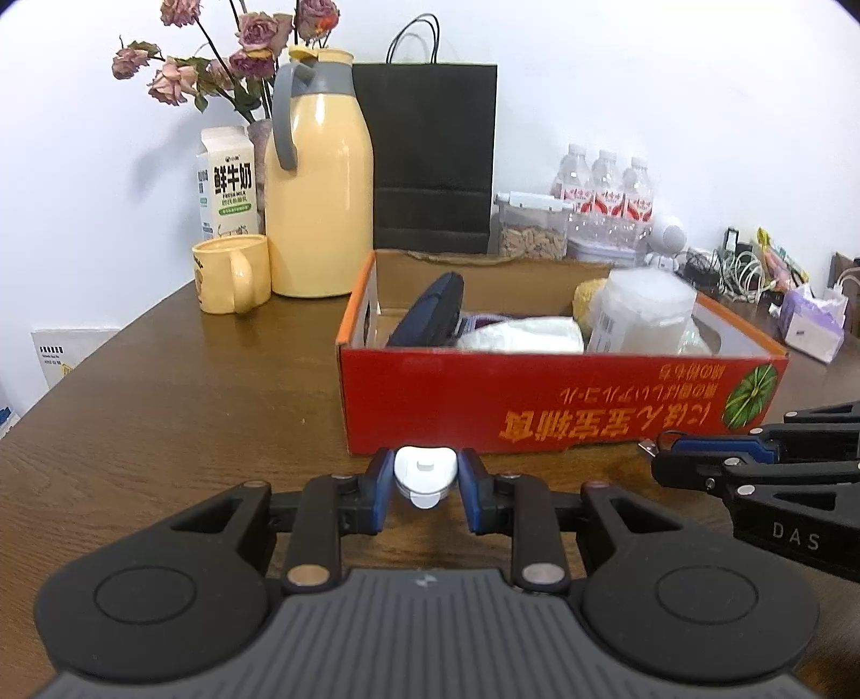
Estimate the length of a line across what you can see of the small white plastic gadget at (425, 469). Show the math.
True size ≈ 2.3 cm
Opposite edges: (424, 509), (426, 448)
Size in the image = √((426 - 424)² + (509 - 448)²) = 61 px
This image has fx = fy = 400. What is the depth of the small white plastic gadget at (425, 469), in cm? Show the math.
Distance from the camera = focal length · true size / size in the image = 400 · 2.3 / 61 = 15.1 cm
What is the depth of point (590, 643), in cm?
4.2
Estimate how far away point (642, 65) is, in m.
0.521
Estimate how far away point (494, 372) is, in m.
0.198
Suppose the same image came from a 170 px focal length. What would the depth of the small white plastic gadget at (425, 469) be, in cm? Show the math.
Distance from the camera = focal length · true size / size in the image = 170 · 2.3 / 61 = 6.4 cm
